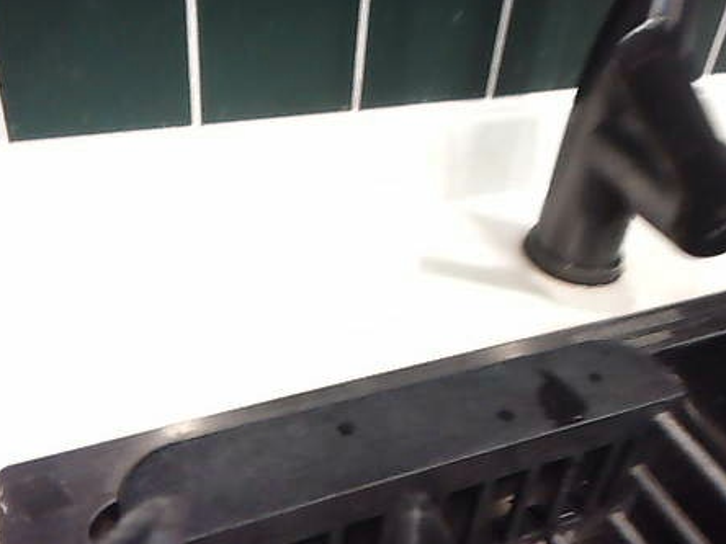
> camera to the rack at <479, 468> distance pls
a) 424 millimetres
b) 264 millimetres
b) 264 millimetres
> camera to point <259, 401> distance pls
a) 275 millimetres
b) 167 millimetres
a) 275 millimetres
> camera to point <488, 146> distance pls
a) 382 millimetres
b) 211 millimetres
a) 382 millimetres
